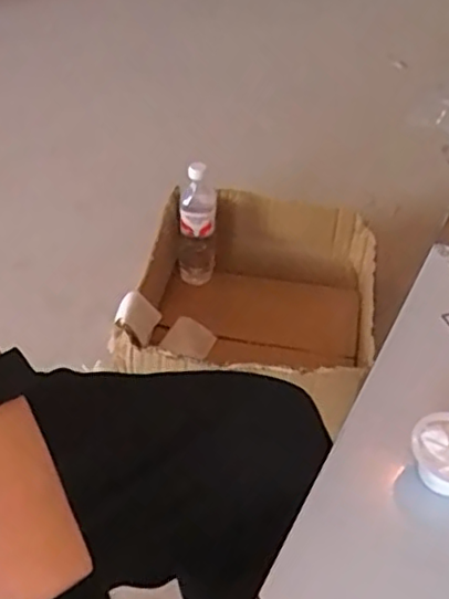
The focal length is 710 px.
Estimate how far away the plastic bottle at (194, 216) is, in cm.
125.8
